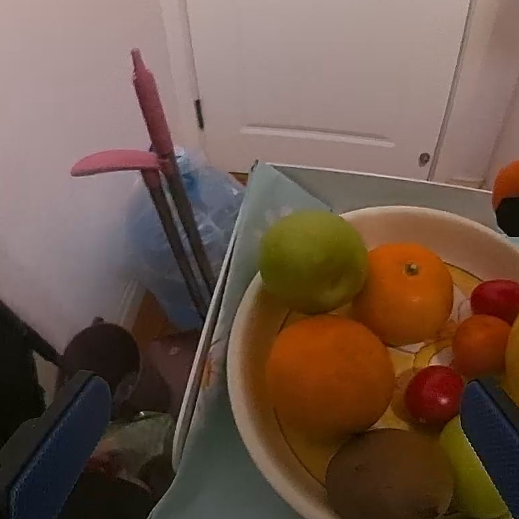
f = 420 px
Q1. If the photo were rotated 90 degrees clockwise, would the green fruit located at x=314, y=266 appear below or above the green apple located at x=476, y=498?
A1. Above

Q2. If I poke the left side of the green fruit located at x=314, y=266, as seen in the image, does it move closer to the small red fruit located at x=431, y=397?
A2. Yes

Q3. Would swinging the camera right bring the bowl located at x=461, y=241 closer to the middle of the image?
A3. Yes

Q4. Which half of the picture would contain the part of the bowl located at x=461, y=241, left or right, after a flip that keeps the top and bottom edges where they are?
A4. Left

